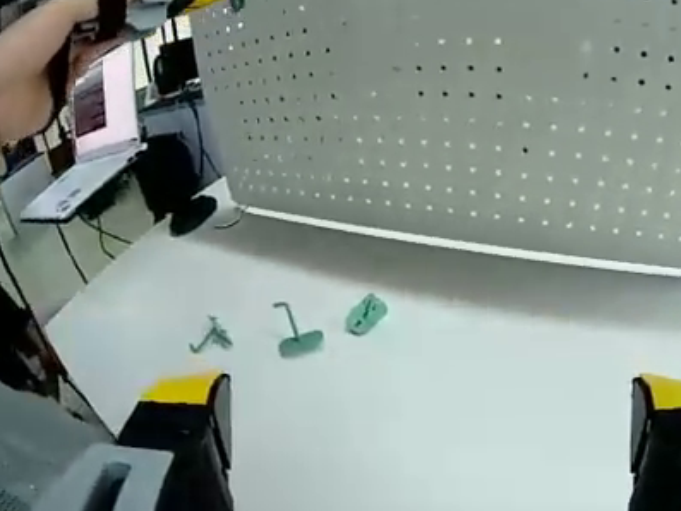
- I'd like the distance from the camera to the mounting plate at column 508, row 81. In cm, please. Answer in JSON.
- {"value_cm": 26.3}
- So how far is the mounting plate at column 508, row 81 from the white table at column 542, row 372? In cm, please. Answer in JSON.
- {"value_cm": 25.2}
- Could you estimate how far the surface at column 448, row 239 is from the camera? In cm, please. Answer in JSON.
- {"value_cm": 40.3}
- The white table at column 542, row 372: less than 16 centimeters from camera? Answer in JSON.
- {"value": false}
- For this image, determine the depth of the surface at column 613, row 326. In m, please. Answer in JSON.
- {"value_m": 0.258}
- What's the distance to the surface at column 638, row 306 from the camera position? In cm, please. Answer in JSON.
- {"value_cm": 26.1}
